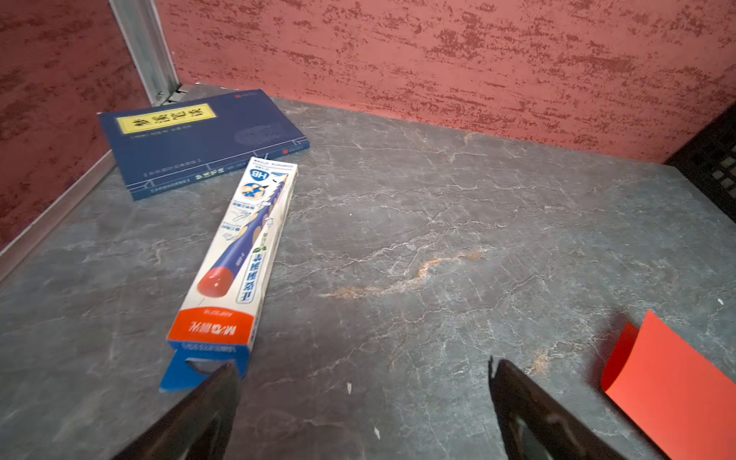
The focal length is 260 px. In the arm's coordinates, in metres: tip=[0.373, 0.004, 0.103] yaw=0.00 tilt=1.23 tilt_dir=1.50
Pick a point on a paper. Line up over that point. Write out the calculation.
Paper: at (671, 390)
Spot straight below the gripper: (338, 420)
Gap right in the picture ≈ 0.271 m
Gap up in the picture ≈ 0.025 m
Picture right, in the arm's axes = (cos(yaw), sin(yaw)) = (cos(0.00), sin(0.00)) = (1.000, 0.000)
Picture up, in the arm's axes = (-sin(yaw), cos(yaw)) = (0.000, 1.000)
Move = gap right × picture right + gap up × picture up = 0.271 × (1.000, 0.000) + 0.025 × (0.000, 1.000) = (0.271, 0.025) m
Target = tip + move = (0.373, 0.004) + (0.271, 0.025) = (0.644, 0.029) m
Length of the move = √(0.271² + 0.025²) = 0.272 m
Lined up to begin with (within 0.02 m)? 0.272 ≥ 0.02, so no
